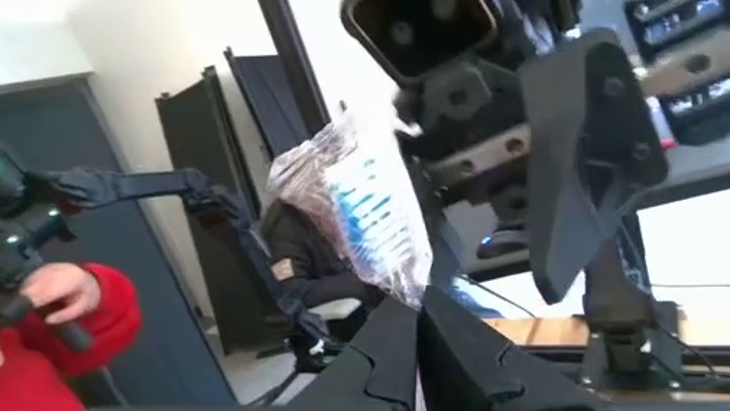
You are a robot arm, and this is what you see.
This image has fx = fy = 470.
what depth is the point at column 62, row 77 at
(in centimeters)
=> The point at column 62, row 77 sits about 310 cm away.
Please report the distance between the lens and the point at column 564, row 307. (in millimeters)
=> Roughly 868 mm.
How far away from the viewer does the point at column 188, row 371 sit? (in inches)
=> The depth is 90 in.
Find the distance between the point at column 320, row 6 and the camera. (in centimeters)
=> I'd say 73 cm.
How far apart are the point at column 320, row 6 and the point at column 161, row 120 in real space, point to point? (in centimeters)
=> 281 cm
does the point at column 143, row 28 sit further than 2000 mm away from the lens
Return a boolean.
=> True
